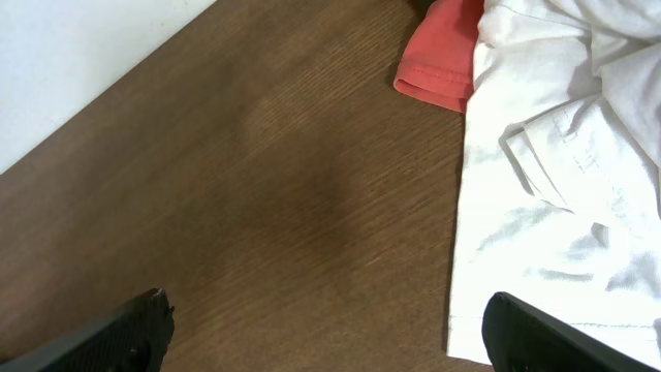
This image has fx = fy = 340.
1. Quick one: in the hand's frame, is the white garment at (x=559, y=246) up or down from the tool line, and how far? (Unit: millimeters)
Down: 28 mm
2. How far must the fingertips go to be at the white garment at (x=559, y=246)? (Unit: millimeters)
141 mm
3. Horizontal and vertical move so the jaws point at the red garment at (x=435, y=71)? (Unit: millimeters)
Right: 65 mm and up: 49 mm
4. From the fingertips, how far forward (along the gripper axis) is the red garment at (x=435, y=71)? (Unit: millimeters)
142 mm
